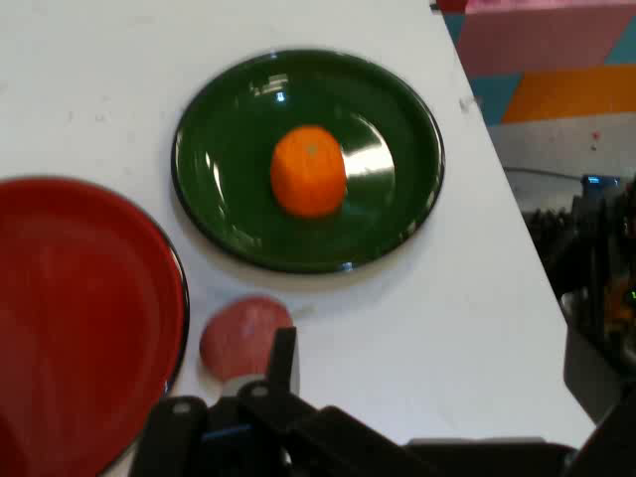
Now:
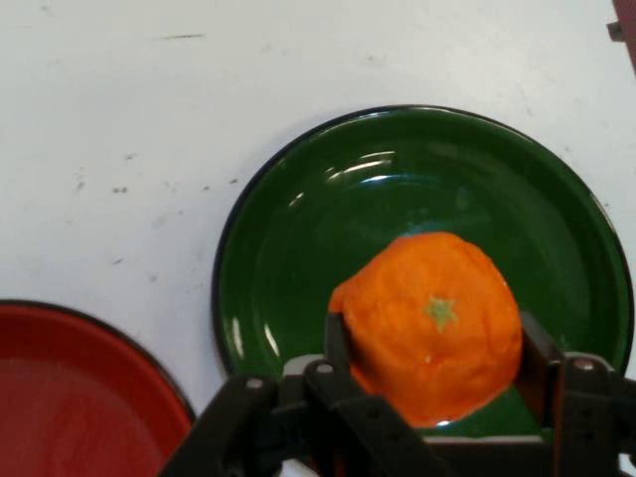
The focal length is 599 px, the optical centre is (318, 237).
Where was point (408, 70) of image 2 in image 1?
[299, 33]
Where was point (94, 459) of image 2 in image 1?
[97, 274]
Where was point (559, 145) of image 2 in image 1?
[401, 73]
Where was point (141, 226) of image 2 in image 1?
[117, 138]
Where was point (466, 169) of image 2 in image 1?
[339, 88]
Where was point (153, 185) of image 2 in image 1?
[123, 113]
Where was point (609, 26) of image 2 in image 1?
[431, 5]
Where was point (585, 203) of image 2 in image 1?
[413, 97]
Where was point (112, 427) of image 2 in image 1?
[109, 253]
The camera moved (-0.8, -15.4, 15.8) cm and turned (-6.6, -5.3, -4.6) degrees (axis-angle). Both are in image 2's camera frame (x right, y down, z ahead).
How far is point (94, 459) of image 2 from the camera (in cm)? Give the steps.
Match in image 1: (97, 274)
Lens distortion: small
Without the rotation = (97, 274) rotated by (6.6, 5.3, 4.6) degrees = (158, 190)
Disparity in y = 190 − 459 = -269 px
Pixels from centre = 190 − 237 = -47 px
Depth = (focal length × move down − pixels from centre × move ahead) / disparity = (599 × (-15.4) − (-47) × 15.8) / (-269) = (-9224.6 − (-742.6)) / (-269) = -8482 / (-269) = 31.5 cm
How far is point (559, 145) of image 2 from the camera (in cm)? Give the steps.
Match in image 1: (401, 73)
Lens distortion: small
Without the rotation = (401, 73) rotated by (6.6, 5.3, 4.6) degrees = (479, 2)
Disparity in y = 2 − 145 = -143 px
Pixels from centre = 2 − 237 = -235 px
Depth = (focal length × move down − pixels from centre × move ahead) / disparity = (599 × (-15.4) − (-235) × 15.8) / (-143) = (-9224.6 − (-3713)) / (-143) = -5511.6 / (-143) = 38.5 cm
